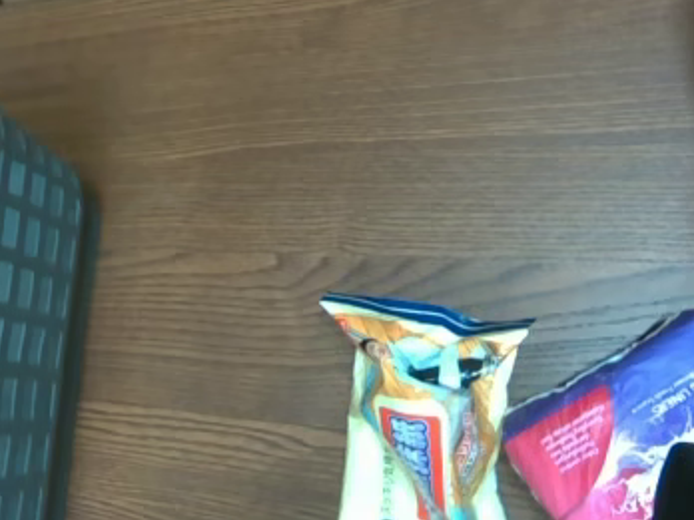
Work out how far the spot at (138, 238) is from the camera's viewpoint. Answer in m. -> 0.525 m from the camera.
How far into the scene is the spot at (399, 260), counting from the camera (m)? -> Its depth is about 0.464 m.
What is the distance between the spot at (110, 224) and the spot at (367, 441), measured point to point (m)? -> About 0.284 m, straight-line.
